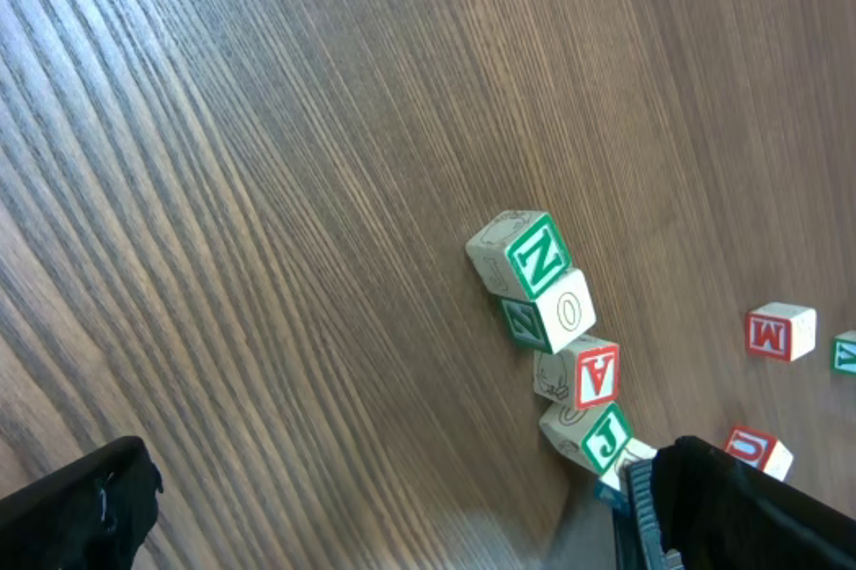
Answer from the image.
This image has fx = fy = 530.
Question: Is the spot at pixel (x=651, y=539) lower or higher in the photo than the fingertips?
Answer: lower

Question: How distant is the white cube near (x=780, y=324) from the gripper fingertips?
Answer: 35.6 centimetres

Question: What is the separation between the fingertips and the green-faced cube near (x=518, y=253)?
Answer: 14.4 centimetres

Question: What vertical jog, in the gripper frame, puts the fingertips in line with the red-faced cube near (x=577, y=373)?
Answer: 7.9 centimetres down

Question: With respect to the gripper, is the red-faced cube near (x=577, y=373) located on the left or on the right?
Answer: right

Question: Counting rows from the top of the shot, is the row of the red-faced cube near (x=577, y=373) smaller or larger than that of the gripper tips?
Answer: smaller

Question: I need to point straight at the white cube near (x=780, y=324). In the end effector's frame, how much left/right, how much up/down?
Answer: 24.6 centimetres right and 11.0 centimetres down

